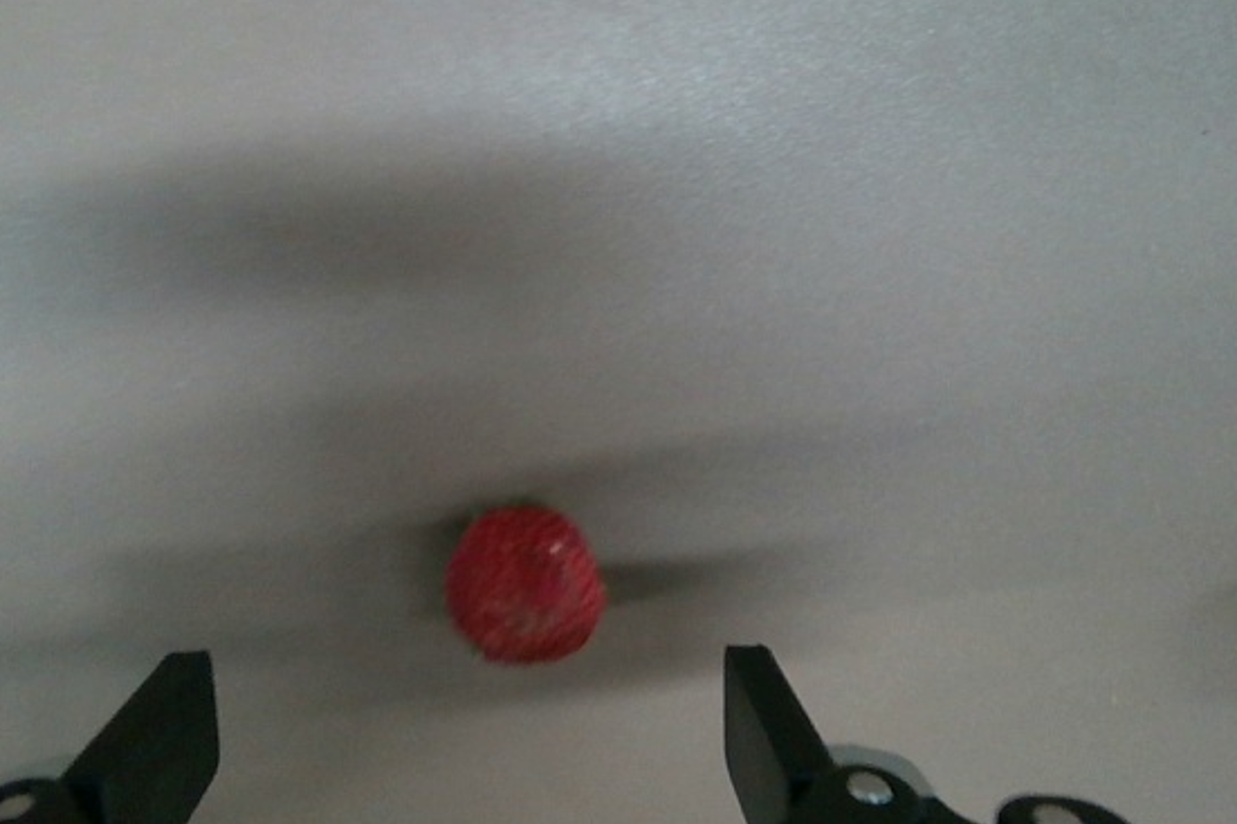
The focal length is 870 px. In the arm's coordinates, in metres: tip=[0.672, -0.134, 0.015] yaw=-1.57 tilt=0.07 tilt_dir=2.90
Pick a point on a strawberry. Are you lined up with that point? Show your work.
Strawberry: at (524, 587)
Spot straight below the gripper: (474, 646)
Error right in the image ≈ 0.010 m
Error up in the image ≈ 0.013 m
Image right, in the arm's axes = (cos(yaw), sin(yaw)) = (cos(-1.57), sin(-1.57)) = (0.001, -1.000)
Image up, in the arm's axes = (-sin(yaw), cos(yaw)) = (1.000, 0.001)
Move = error right × image right + error up × image up = 0.010 × (0.001, -1.000) + 0.013 × (1.000, 0.001) = (0.013, -0.010) m
New position = tip + move = (0.672, -0.134) + (0.013, -0.010) = (0.685, -0.144) m
Length of the move = √(0.013² + (-0.010)²) = 0.016 m
Lined up (within 0.02 m)? 0.016 < 0.02, so yes
